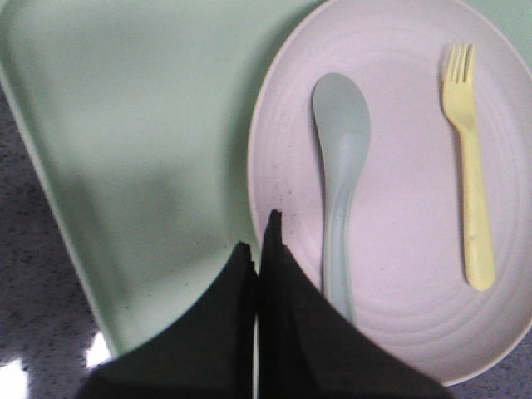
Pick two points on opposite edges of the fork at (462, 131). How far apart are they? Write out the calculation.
Real size: about 16.4 cm
Endpoints: (455, 44), (477, 290)
Size in pixels = sqrt((477 - 455)^2 + (290 - 44)^2) = 247 px
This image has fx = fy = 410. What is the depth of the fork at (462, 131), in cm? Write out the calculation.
Distance from the camera = focal length * real size / size in pixels = 410 * 16.4 / 247 = 27.2 cm
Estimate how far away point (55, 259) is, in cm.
18.5
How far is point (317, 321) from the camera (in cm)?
7.8
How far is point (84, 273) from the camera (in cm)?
18.9
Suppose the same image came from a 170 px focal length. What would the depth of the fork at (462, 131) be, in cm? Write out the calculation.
Distance from the camera = focal length * real size / size in pixels = 170 * 16.4 / 247 = 11.3 cm
